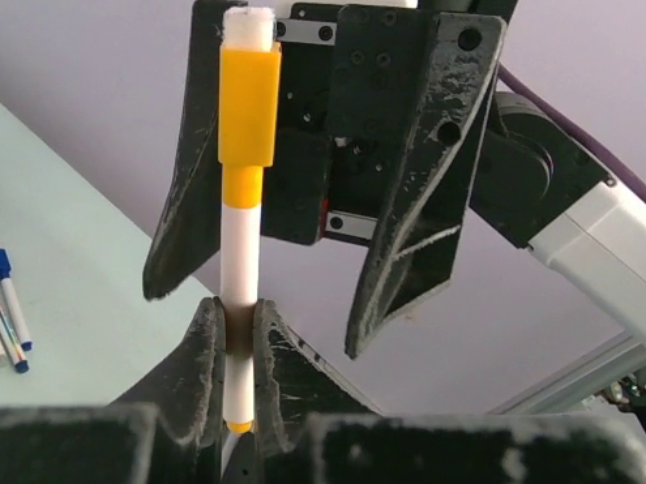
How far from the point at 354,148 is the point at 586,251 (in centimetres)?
14.7

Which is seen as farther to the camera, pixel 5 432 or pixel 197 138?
pixel 197 138

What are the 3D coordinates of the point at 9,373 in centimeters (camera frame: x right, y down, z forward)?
(-25.4, 10.7, 42.4)

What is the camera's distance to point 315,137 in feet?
0.757

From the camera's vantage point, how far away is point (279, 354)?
10.3 centimetres

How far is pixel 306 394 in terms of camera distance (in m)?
0.085

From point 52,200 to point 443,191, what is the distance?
0.514 metres

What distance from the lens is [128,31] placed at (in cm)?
64.1

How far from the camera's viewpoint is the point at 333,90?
221 millimetres

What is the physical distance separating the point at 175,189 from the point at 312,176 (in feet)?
0.206

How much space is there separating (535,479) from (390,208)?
0.154 m

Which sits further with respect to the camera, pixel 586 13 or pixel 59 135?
pixel 59 135

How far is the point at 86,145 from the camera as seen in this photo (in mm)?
696

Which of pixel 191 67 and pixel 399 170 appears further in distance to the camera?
pixel 191 67

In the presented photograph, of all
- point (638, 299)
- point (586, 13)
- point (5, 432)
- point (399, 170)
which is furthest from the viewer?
point (586, 13)

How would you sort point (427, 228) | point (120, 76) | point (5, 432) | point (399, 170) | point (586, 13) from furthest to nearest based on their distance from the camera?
point (120, 76) > point (586, 13) > point (427, 228) > point (399, 170) > point (5, 432)

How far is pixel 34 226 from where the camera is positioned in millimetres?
550

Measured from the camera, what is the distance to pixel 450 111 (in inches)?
7.71

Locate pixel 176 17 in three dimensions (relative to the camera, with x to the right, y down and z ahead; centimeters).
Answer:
(-16.9, -25.9, 63.0)

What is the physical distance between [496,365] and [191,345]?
0.704 metres

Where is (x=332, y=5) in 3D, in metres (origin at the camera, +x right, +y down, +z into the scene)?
(0.003, -0.093, 0.224)

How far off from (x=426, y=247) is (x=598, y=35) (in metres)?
0.494

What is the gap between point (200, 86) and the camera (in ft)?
0.714
